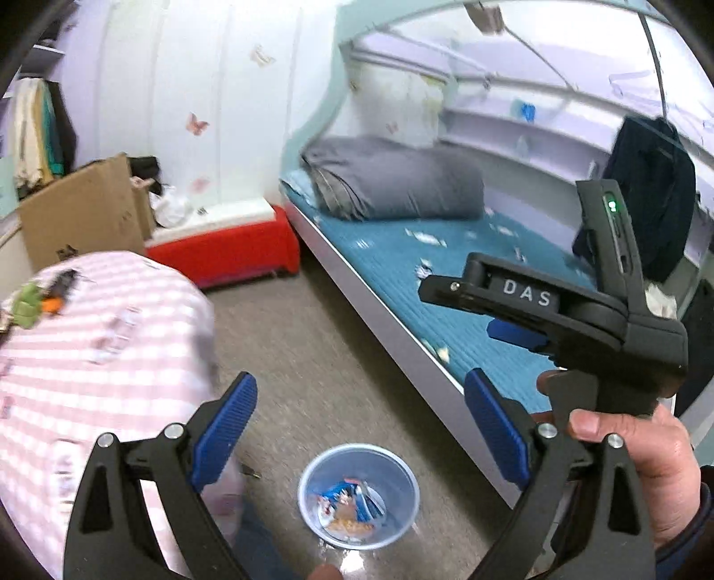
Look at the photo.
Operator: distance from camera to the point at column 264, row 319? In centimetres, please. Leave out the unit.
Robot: 121.1
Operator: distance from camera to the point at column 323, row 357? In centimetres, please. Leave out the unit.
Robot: 106.9
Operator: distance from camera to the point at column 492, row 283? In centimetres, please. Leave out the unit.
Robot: 10.8
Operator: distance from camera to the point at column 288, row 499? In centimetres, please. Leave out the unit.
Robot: 61.1
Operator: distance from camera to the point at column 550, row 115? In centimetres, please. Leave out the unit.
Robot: 97.5
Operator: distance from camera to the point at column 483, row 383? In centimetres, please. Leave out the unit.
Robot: 9.6
